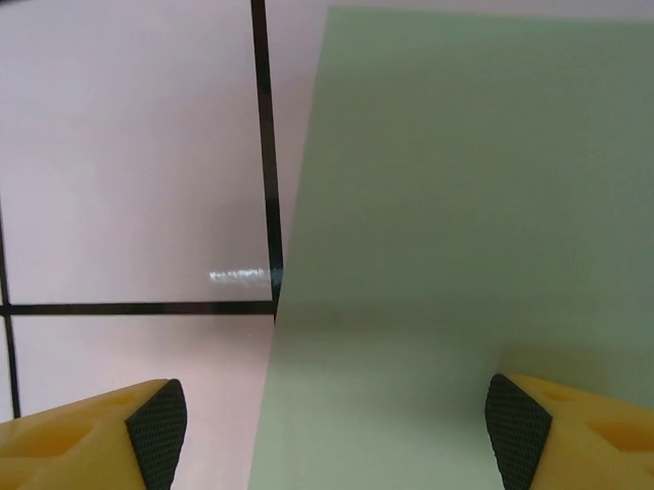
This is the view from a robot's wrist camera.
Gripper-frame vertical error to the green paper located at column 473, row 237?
up by 0.033 meters
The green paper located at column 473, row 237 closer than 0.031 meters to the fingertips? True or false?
false
